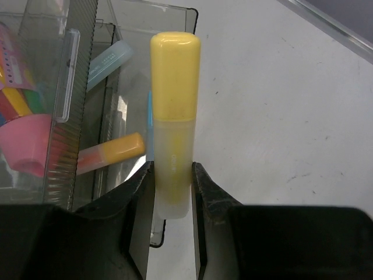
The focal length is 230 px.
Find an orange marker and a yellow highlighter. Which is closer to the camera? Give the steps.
Orange marker: at (114, 150), depth ≈ 23.4 cm
Yellow highlighter: at (173, 117), depth ≈ 11.7 cm
Depths: 11.7 < 23.4
Closer to the camera: yellow highlighter
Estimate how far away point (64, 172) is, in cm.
18.4
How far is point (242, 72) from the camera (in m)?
0.34
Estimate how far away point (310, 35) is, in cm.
35.9
